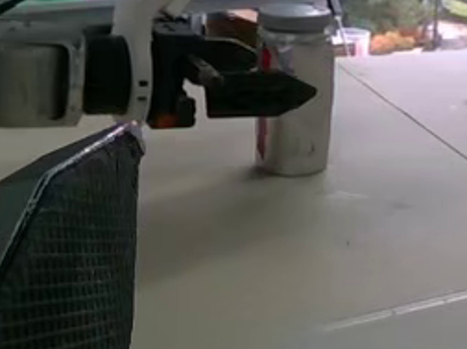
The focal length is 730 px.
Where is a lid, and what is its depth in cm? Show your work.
Location: (283, 19)
Opposite edges: (259, 18), (331, 18)
Span in pixels = 331 − 259 = 72 px
Physical span ≈ 4.8 cm
Depth = focal length × physical span ÷ span in pixels = 730 × 4.8 ÷ 72 = 48.7 cm
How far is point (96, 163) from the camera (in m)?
0.089
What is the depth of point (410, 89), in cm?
69.5
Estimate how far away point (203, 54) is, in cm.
43.0
